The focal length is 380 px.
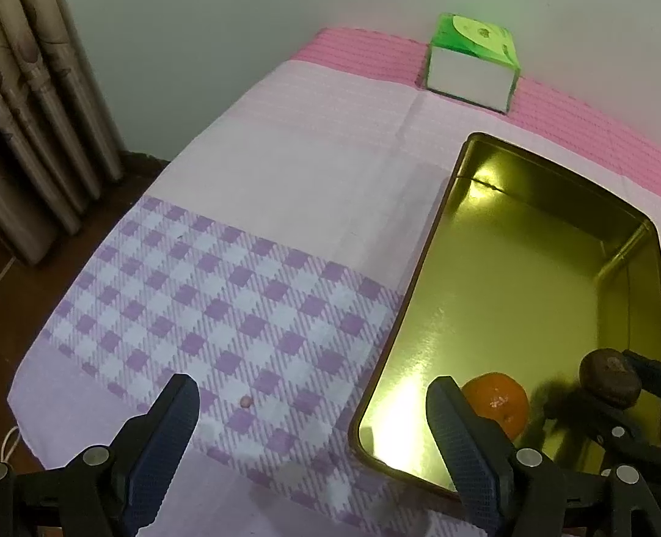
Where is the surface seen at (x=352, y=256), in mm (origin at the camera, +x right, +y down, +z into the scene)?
(14, -8, 242)

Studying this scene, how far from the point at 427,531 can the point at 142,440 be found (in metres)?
0.157

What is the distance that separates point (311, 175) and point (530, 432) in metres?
0.235

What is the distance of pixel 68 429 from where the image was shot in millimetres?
171

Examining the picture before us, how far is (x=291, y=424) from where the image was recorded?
18.5cm

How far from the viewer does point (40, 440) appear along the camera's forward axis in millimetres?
164

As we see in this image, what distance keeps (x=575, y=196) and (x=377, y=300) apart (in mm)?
182

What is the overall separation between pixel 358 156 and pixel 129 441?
270 mm

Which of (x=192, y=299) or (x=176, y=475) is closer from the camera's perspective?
(x=176, y=475)

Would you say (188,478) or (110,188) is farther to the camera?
(110,188)

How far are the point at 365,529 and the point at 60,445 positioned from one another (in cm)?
18.3

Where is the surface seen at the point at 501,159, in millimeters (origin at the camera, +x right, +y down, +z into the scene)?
(130, -83, 256)

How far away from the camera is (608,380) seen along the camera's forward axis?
153mm

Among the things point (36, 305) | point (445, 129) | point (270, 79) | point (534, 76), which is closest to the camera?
point (445, 129)

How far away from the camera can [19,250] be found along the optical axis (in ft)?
2.416

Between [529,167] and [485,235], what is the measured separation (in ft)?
0.214

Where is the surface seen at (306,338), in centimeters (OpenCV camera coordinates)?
(-1.3, 4.0, 21.1)

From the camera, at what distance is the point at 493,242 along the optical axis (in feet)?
0.828

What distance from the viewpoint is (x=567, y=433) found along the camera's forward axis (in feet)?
0.585

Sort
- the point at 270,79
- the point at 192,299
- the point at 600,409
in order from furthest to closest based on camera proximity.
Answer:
the point at 270,79
the point at 192,299
the point at 600,409

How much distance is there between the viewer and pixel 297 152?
0.299 metres

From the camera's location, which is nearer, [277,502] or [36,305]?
[277,502]

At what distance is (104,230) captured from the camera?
3.009 feet
